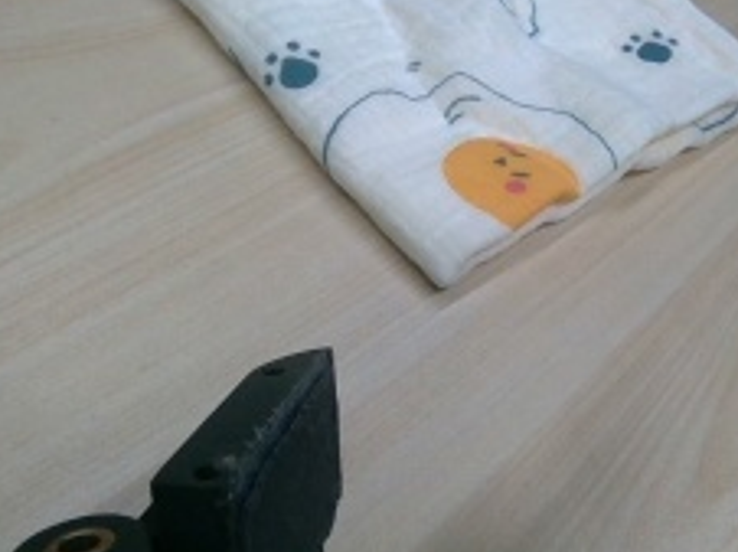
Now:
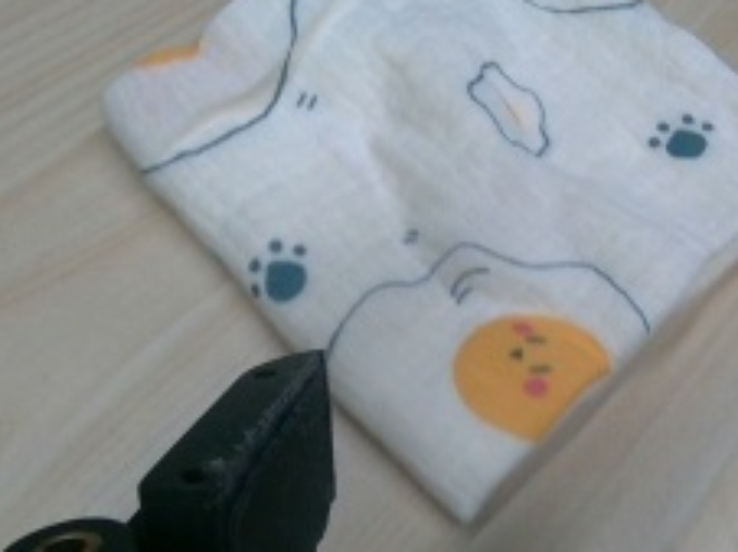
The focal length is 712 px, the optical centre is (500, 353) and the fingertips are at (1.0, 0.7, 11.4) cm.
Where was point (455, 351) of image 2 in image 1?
[446, 152]
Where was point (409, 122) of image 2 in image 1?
out of view
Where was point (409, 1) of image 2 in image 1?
out of view
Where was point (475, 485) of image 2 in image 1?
[456, 249]
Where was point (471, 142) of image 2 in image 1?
[475, 1]
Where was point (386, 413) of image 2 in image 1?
[379, 182]
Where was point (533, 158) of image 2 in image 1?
[525, 35]
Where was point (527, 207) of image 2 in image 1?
[518, 59]
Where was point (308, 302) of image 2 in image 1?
[318, 90]
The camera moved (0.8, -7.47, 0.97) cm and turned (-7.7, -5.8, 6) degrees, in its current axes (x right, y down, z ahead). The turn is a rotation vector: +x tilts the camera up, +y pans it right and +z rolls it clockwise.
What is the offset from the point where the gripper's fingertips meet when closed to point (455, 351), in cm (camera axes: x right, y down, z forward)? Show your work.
Same point in image 1: (446, 152)
Lens distortion: small
With the camera's turn undone = (446, 152) rotated by (7.7, 5.8, -6) degrees = (491, 49)
Disparity in y = 49 − 351 = -302 px
Pixels from centre = 49 − 353 = -304 px
Depth = (focal length × move down − pixels from centre × move ahead) / disparity = (712 × (-7.47) − (-304) × 0.97) / (-302) = (-5318.64 − (-294.88)) / (-302) = -5023.76 / (-302) = 16.6 cm
Right of the camera = (x − centre x) × depth / focal length = (455 − 500) × 16.6 / 712 = -1.0 cm
Down from the camera = (y − centre y) × depth / focal length = (351 − 353) × 16.6 / 712 = 0.0 cm
From the fingertips = (right, down, depth) − fingertips = (-1.0, 0.0, 16.6) − (1.0, 0.7, 11.4) = (-2.0, -0.7, 5.2) cm
Would closing now pinch that exact spot? no
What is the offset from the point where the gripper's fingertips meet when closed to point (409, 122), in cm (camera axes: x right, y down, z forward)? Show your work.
Same point in image 1: out of view, so can't triangulate
Estimated depth ≈ 18.5 cm
Right of the camera = (x − centre x) × depth / focal length = (409 − 500) × 18.5 / 712 = -2.4 cm
Down from the camera = (y − centre y) × depth / focal length = (122 − 353) × 18.5 / 712 = -6.0 cm
From the fingertips = (right, down, depth) − fingertips = (-2.4, -6.0, 18.5) − (1.0, 0.7, 11.4) = (-3.4, -6.7, 7.1) cm
Would closing now pinch that exact spot? no
